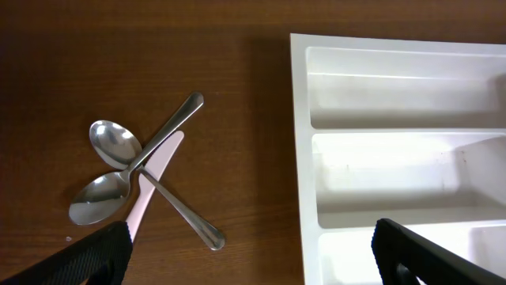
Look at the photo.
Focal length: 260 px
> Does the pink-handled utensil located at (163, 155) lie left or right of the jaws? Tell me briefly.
Left, no doubt.
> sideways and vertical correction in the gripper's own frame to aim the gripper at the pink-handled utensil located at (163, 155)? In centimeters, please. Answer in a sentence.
Aligning the claw with the pink-handled utensil located at (163, 155) in the end effector's frame takes 10.4 centimetres to the left and 7.0 centimetres down.
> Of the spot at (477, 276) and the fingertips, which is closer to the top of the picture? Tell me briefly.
The fingertips are closer to the top edge than the spot at (477, 276).
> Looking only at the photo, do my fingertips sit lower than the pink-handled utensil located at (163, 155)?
Yes.
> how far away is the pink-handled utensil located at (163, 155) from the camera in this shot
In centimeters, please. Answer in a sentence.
The camera is 29.4 centimetres from the pink-handled utensil located at (163, 155).
